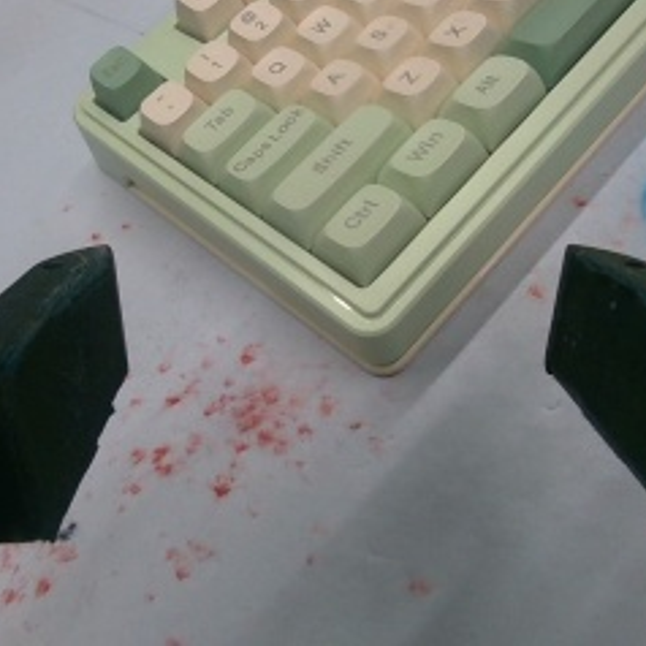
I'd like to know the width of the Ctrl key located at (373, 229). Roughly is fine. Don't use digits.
Two centimetres
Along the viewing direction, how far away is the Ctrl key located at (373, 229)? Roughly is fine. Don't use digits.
Thirteen centimetres
